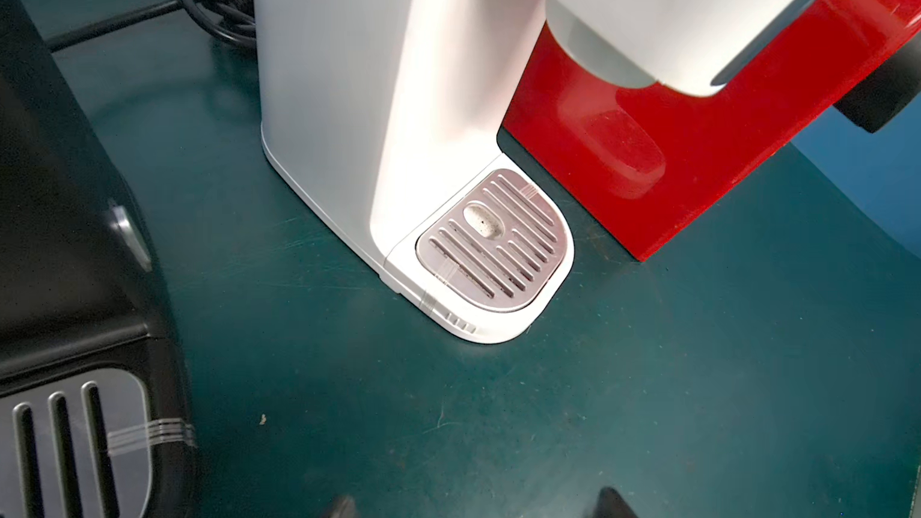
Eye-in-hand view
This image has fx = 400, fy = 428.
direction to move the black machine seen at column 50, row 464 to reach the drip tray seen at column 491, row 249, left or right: right
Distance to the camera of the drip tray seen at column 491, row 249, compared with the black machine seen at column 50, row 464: farther.
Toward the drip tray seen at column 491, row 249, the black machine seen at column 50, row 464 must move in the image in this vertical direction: up.
